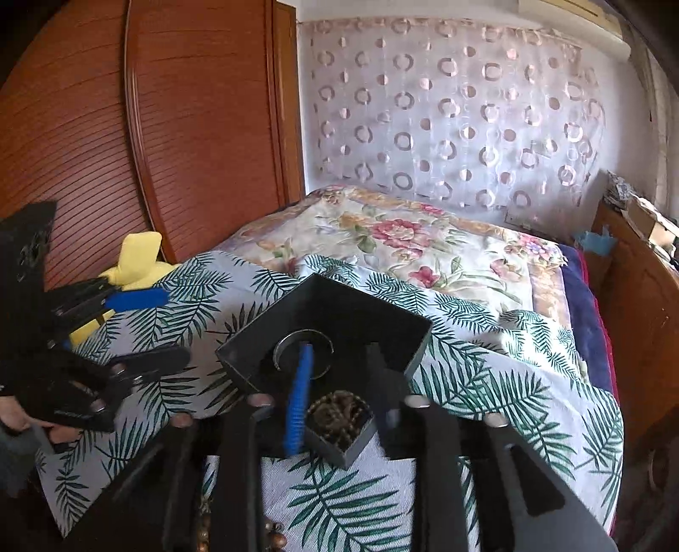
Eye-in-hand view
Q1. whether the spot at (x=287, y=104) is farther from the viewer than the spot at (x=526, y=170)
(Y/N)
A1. Y.

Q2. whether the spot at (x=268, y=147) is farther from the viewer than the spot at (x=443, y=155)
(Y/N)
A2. N.

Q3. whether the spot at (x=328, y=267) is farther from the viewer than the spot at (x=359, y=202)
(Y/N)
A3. N.

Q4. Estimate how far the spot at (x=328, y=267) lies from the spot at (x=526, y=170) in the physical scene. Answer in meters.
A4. 1.62 m.

